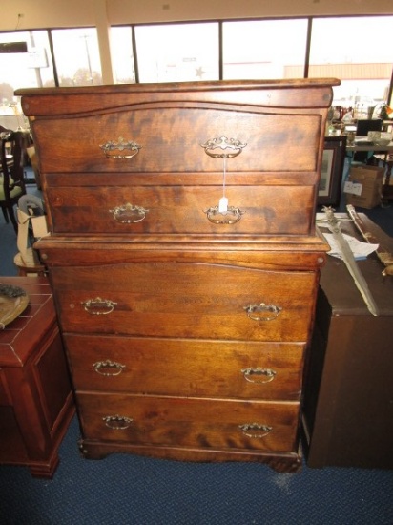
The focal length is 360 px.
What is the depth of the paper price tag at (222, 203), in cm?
106.4
